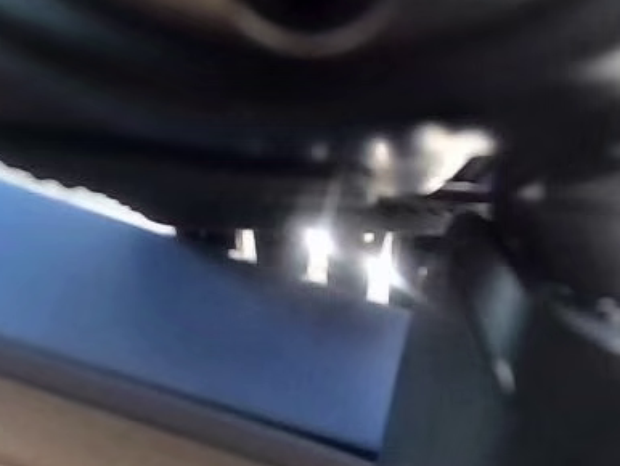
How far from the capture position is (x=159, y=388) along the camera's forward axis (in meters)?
0.081

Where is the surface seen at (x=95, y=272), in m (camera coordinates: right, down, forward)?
(-0.039, 0.008, 0.090)

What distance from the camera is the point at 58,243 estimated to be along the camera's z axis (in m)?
0.092

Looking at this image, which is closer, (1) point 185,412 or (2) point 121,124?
(2) point 121,124

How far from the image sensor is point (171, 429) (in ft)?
0.294

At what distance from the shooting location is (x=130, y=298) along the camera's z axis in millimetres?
88

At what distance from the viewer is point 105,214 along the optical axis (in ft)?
0.326

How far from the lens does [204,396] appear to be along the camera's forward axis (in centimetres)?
8.2

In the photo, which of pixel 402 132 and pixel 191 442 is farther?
pixel 191 442

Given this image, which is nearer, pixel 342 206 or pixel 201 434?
pixel 342 206

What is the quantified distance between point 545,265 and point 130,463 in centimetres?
8.2

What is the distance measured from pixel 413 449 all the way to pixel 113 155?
53mm

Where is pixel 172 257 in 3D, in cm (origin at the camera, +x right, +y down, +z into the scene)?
(-2.7, 0.5, 9.6)

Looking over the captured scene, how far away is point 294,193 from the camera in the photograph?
59 mm

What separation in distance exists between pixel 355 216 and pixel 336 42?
2.4 cm

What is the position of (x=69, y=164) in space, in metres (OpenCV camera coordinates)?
(-0.029, -0.008, 0.062)

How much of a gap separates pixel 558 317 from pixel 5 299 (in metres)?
0.087

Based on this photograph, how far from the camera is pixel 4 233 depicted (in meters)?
0.092

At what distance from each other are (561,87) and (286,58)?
28 millimetres

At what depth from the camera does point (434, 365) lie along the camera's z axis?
0.060 m
